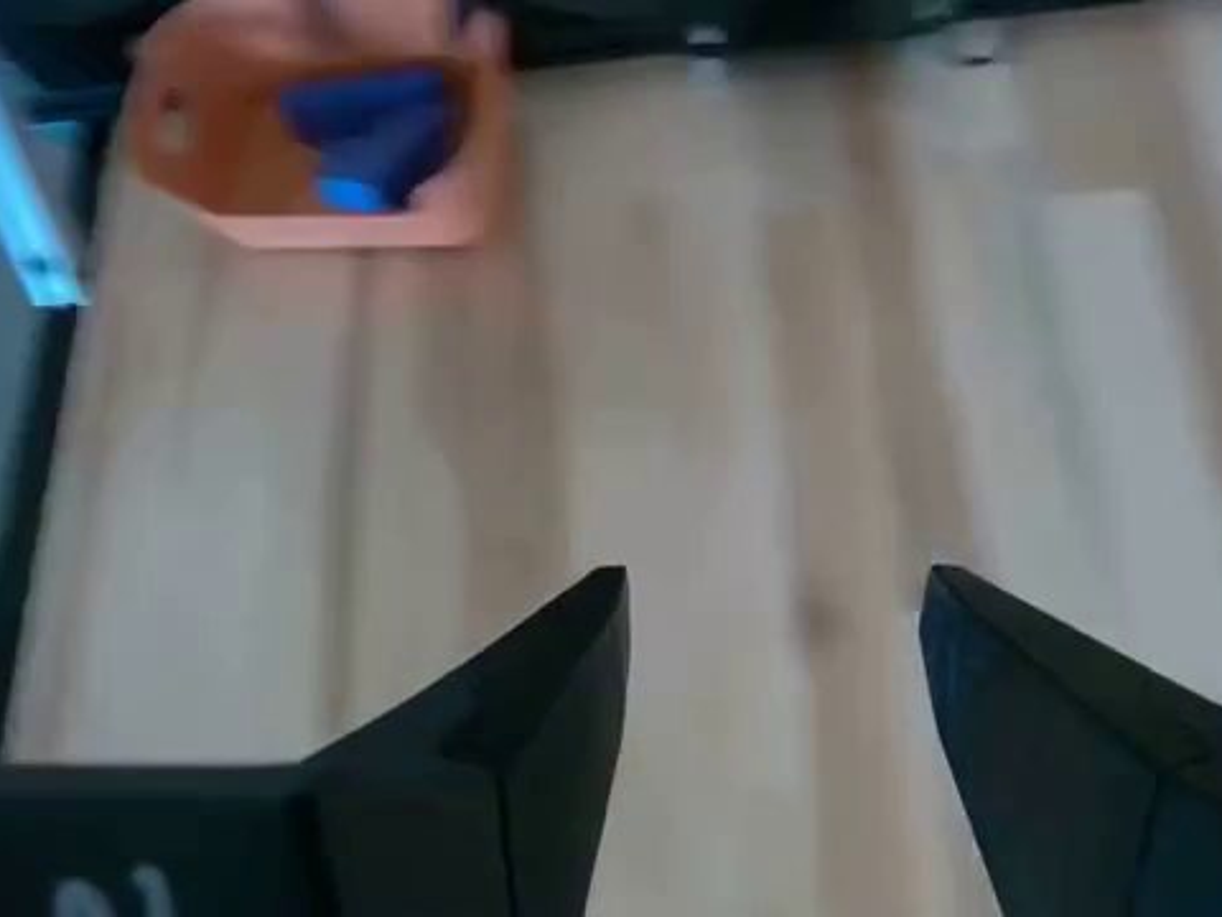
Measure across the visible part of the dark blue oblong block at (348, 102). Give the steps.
Actual size ≈ 8.1 cm
Opposite edges: (290, 121), (440, 74)
Size in the image = √((440 - 290)² + (121 - 74)²) = 157 px
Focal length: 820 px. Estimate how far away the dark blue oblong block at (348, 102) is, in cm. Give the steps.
Distance = focal length × actual size / size in the image = 820 × 8.1 / 157 = 42.3 cm
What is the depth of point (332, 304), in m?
0.421
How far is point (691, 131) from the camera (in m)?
0.435
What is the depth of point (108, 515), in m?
0.392
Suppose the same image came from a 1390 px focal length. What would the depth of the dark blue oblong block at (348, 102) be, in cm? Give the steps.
Distance = focal length × actual size / size in the image = 1390 × 8.1 / 157 = 71.7 cm
